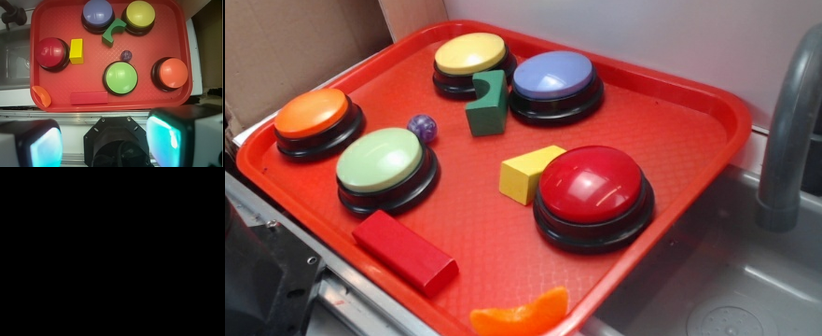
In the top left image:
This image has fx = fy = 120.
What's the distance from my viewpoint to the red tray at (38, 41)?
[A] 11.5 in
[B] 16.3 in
[A]
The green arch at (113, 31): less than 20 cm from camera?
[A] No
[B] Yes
[A]
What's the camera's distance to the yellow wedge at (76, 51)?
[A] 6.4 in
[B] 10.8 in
[B]
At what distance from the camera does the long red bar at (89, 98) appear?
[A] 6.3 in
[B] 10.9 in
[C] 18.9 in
[B]
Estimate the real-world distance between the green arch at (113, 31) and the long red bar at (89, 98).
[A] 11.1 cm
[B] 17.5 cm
[B]
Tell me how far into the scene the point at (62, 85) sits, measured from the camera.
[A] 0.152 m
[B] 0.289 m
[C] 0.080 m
[B]
